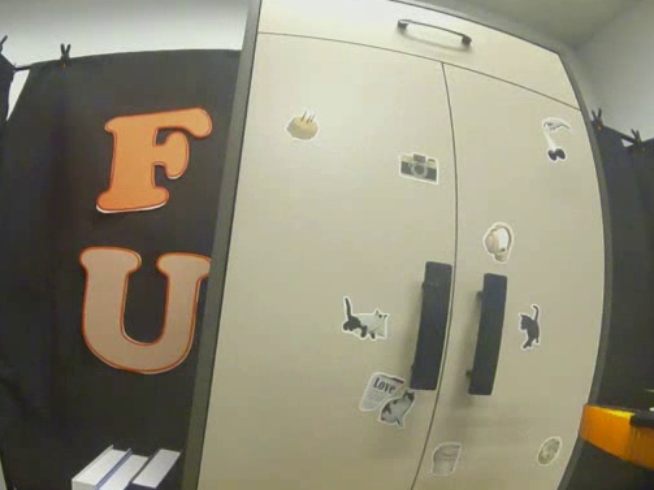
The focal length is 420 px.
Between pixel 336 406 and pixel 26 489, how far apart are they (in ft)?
3.21

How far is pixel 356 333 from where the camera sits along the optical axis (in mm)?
426

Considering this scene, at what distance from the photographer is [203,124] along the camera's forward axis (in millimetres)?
947

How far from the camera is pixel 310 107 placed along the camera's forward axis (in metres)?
0.47

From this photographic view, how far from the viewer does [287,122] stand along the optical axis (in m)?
0.46

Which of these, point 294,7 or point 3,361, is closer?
point 294,7

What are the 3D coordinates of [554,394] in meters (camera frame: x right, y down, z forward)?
(0.289, 0.181, 0.421)

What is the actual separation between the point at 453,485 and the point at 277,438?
0.22m

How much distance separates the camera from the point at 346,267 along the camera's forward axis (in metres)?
0.44

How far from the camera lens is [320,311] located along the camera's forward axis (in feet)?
1.40

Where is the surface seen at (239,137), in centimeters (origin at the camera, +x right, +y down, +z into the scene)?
(-9.2, -14.2, 45.5)

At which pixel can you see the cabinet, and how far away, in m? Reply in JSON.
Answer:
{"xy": [399, 290], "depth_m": 0.437}

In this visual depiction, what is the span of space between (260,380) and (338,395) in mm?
86

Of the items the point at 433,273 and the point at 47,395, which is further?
the point at 47,395

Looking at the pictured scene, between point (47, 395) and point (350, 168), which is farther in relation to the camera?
point (47, 395)

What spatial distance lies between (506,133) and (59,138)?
38.80 inches

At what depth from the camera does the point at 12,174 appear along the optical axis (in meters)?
0.81

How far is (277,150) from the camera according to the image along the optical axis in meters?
0.45
